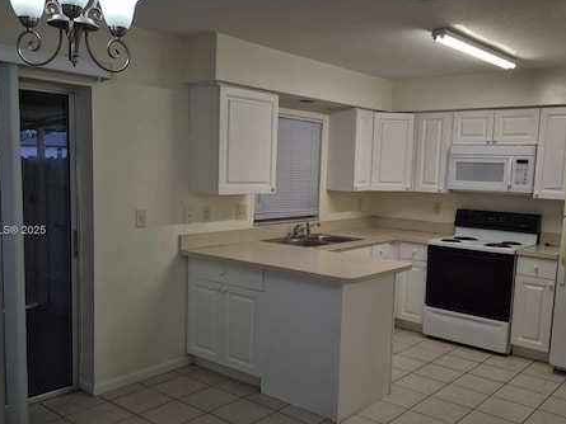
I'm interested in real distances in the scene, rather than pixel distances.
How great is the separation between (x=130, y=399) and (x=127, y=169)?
147 centimetres

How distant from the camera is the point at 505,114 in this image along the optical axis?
186 inches

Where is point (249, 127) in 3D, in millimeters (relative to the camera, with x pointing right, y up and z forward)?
(-235, 601, 3943)

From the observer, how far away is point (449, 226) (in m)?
5.41

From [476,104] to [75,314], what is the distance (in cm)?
368

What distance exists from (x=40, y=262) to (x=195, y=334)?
1197mm

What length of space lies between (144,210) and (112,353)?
3.18ft

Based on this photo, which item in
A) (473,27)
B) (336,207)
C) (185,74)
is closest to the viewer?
(473,27)

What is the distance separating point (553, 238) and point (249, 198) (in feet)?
8.74

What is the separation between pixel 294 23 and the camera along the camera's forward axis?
328 centimetres

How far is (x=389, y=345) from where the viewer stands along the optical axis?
355 centimetres

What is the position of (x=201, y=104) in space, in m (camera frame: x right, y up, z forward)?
(-0.56, 0.74, 3.85)

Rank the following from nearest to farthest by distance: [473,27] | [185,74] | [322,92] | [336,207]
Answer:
[473,27]
[185,74]
[322,92]
[336,207]

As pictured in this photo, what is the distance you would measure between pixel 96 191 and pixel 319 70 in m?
2.06

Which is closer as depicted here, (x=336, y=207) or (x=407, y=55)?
(x=407, y=55)

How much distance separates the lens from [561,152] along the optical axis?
4.44 m

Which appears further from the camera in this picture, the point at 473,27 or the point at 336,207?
the point at 336,207

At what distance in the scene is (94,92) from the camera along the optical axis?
336 centimetres

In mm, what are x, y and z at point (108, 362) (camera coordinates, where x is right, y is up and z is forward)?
(-1141, -988, 3580)

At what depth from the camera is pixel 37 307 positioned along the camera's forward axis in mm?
3423

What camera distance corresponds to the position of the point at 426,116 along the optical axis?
5.20 metres

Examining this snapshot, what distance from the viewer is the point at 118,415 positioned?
324cm

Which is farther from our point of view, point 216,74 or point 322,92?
point 322,92
